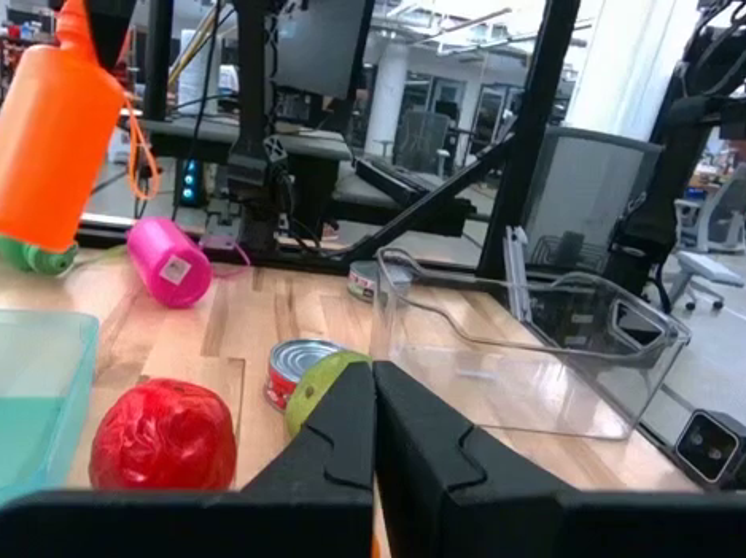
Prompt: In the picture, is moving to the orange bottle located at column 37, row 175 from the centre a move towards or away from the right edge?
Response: Away from

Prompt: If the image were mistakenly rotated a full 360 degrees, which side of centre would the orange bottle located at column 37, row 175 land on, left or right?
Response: Left

